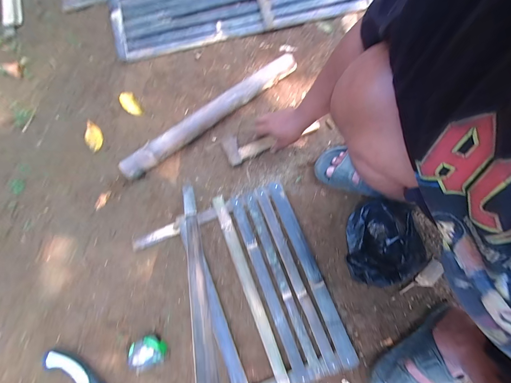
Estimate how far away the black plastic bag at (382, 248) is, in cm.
55.6
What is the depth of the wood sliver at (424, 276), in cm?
56.8
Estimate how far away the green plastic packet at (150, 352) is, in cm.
55.6
